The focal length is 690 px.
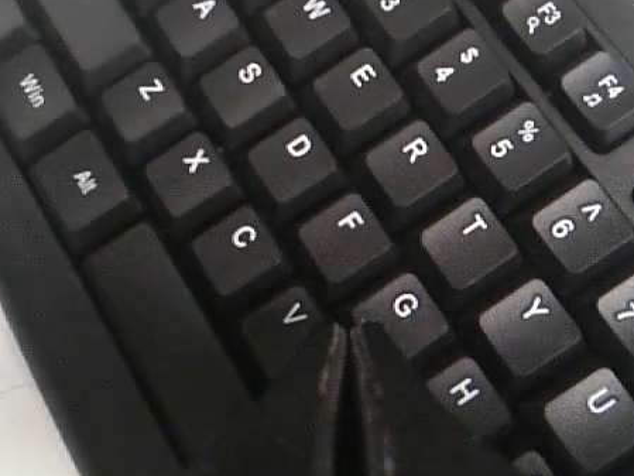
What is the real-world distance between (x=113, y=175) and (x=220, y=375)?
0.047m

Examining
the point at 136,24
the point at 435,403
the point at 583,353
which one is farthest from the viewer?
the point at 136,24

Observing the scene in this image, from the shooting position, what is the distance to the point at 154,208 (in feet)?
0.475

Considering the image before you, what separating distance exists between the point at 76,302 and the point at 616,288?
0.106 meters

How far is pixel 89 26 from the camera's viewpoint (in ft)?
0.500

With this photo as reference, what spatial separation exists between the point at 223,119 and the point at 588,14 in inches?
3.05

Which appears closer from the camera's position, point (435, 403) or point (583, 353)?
point (435, 403)

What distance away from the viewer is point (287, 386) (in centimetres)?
9.3

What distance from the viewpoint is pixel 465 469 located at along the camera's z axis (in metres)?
0.071

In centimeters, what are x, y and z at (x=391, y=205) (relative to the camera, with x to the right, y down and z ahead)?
(1.5, -0.6, 13.6)

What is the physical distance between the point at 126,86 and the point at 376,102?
0.053 meters

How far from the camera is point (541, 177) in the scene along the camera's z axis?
0.133m

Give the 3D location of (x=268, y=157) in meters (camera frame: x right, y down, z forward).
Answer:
(-0.010, -0.016, 0.141)

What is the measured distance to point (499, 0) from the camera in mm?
141

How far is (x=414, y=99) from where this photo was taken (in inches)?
5.59

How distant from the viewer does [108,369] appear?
0.142m

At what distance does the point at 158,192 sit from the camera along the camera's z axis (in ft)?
0.469

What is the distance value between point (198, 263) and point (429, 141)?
52 millimetres

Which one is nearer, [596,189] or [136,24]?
[596,189]

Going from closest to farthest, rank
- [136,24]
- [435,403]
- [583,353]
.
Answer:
[435,403] → [583,353] → [136,24]

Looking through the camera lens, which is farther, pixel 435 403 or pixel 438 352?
pixel 438 352

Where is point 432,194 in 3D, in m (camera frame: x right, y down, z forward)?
(0.023, -0.009, 0.136)

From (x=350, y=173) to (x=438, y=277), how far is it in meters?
0.028
